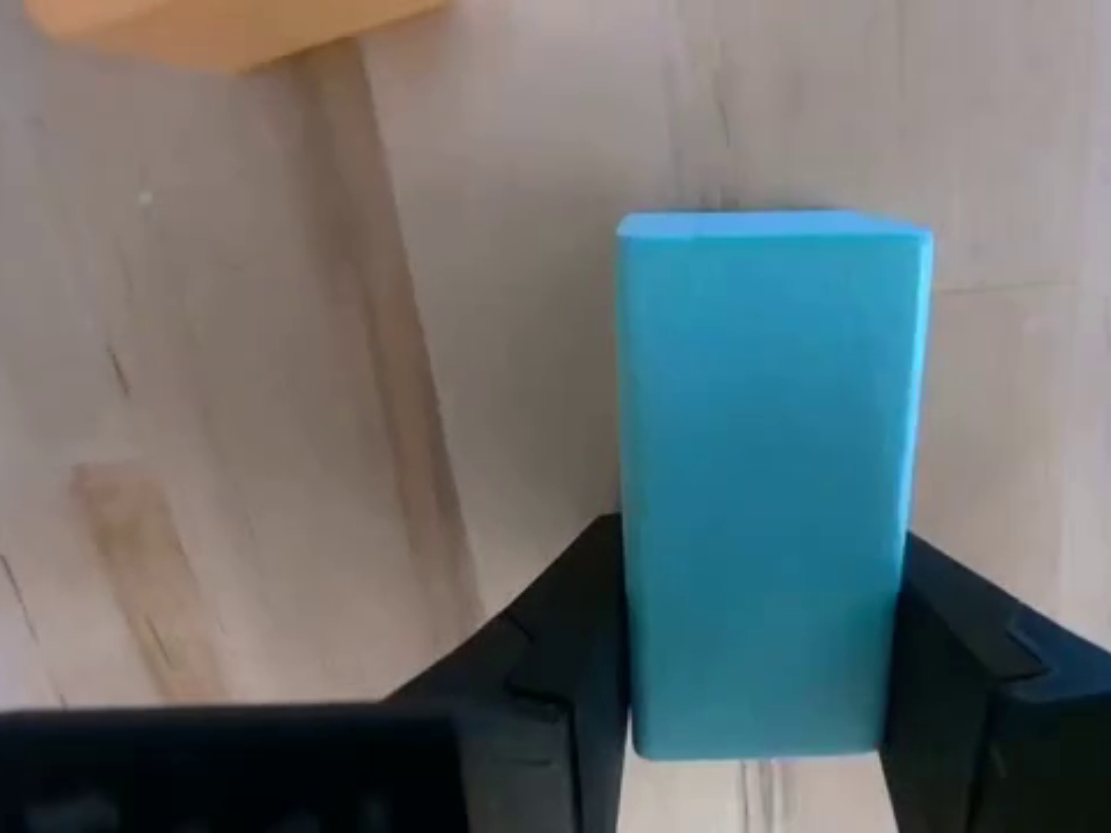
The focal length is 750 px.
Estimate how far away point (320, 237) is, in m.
0.10
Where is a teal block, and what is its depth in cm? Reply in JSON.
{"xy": [774, 301], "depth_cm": 6.9}
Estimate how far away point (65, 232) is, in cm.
9.4
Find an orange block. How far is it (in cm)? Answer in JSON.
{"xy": [227, 35], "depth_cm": 7.4}
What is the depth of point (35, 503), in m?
0.11
